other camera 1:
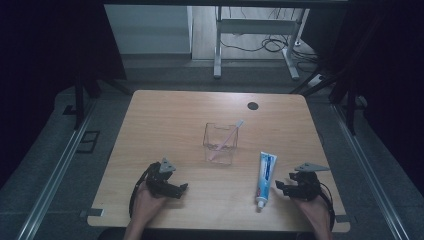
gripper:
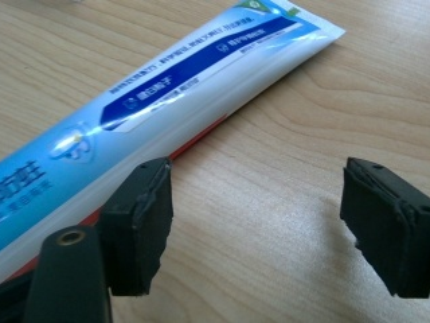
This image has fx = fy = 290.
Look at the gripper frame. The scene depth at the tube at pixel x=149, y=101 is 11.6 cm.
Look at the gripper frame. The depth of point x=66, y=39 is 18.6 cm.
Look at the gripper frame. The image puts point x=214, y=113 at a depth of 12.5 cm.
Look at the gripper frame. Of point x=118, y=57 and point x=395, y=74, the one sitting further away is point x=118, y=57.
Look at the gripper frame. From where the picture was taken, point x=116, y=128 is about 11.1 cm away.
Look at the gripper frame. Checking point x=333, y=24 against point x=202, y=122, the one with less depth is point x=202, y=122.
